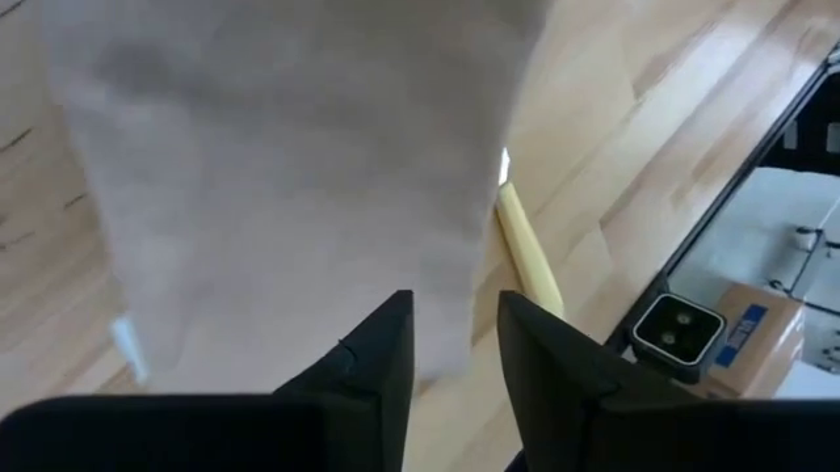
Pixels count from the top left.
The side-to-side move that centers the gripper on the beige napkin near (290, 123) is 0.054 metres to the left.
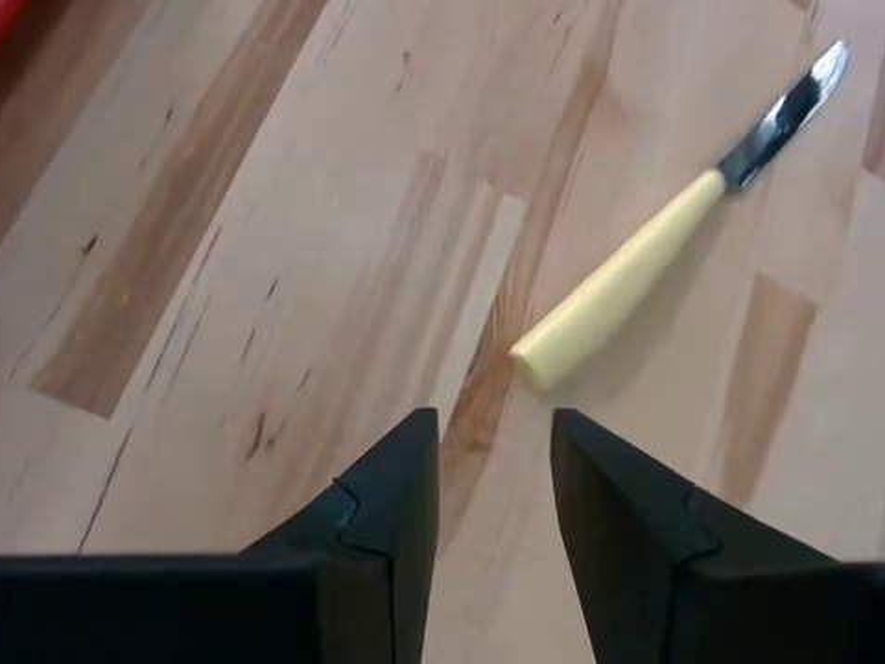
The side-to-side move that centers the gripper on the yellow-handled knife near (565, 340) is 0.026 metres to the right.
